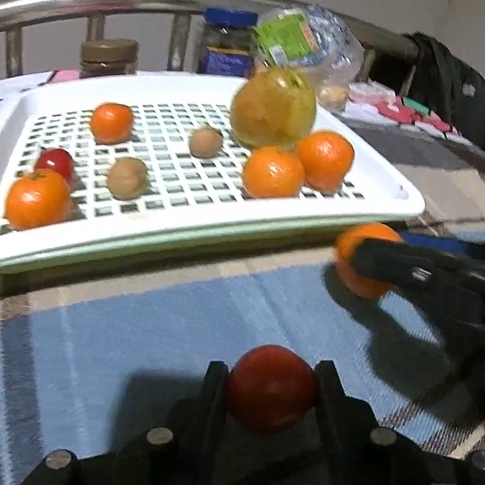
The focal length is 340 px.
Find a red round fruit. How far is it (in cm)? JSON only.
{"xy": [270, 390], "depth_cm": 10.1}
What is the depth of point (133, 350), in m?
0.14
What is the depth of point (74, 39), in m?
0.38
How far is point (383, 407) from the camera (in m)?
0.15
